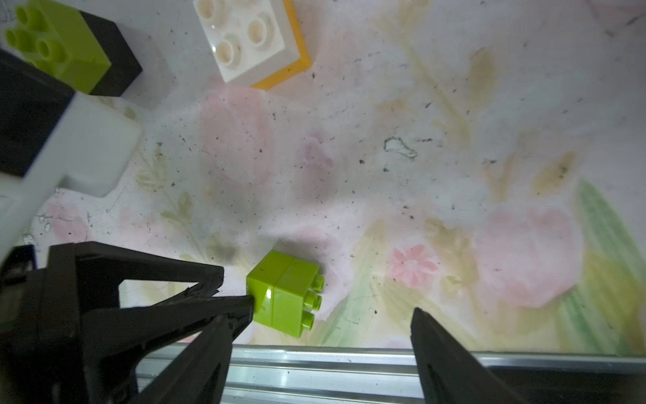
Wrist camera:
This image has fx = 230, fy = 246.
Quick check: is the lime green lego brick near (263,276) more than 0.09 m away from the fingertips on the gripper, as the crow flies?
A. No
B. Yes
A
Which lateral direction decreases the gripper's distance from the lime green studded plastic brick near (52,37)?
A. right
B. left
B
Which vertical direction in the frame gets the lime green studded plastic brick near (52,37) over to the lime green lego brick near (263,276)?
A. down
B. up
A
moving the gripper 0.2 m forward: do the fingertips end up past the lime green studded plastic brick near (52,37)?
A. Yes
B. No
A
